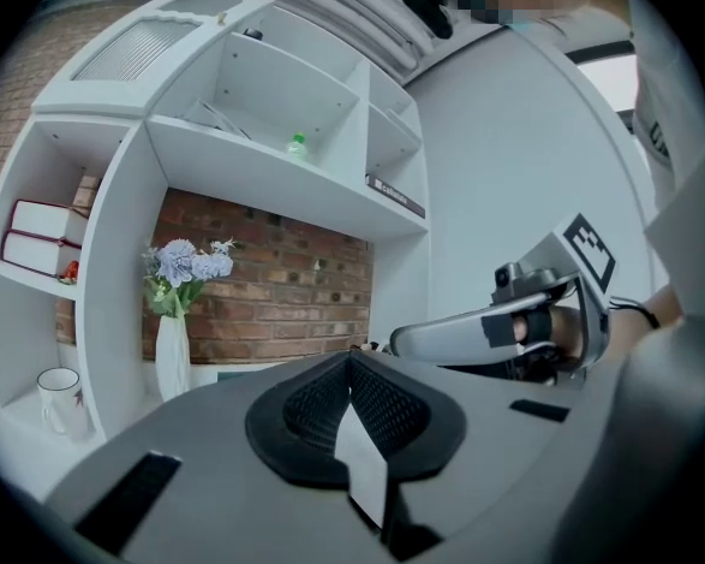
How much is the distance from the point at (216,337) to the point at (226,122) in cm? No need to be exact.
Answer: 52 cm
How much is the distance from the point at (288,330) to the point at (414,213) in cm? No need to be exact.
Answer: 53 cm
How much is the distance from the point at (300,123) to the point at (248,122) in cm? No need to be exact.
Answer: 17 cm
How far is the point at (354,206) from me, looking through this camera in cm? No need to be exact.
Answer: 41 cm
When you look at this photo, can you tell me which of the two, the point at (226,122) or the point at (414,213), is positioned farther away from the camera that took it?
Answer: The point at (414,213)
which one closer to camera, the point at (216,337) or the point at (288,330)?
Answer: The point at (216,337)
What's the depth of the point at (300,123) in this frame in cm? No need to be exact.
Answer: 45 cm
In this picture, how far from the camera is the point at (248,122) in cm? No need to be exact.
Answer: 39 cm
